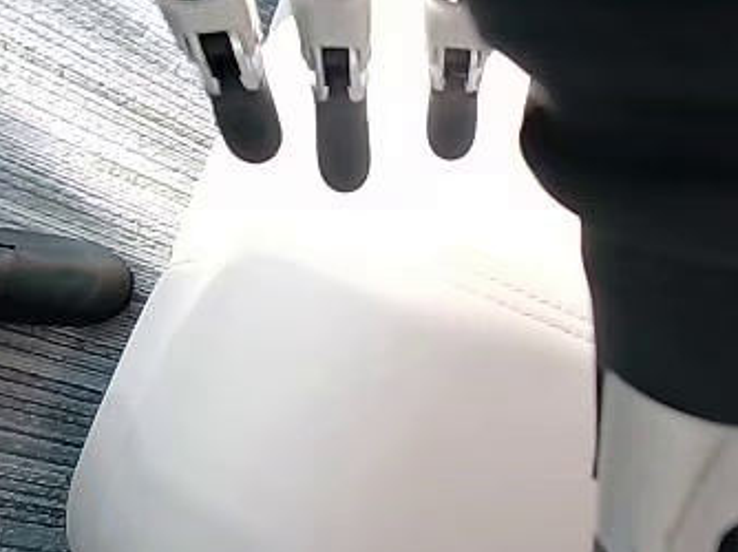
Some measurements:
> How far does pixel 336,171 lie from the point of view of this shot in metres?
0.184 m.
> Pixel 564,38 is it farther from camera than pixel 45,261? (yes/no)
No.
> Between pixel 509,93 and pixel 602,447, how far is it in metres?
0.227 m.
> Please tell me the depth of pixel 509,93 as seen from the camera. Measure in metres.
0.279 m.
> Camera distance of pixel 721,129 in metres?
0.058 m.
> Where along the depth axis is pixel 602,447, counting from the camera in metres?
0.076 m.
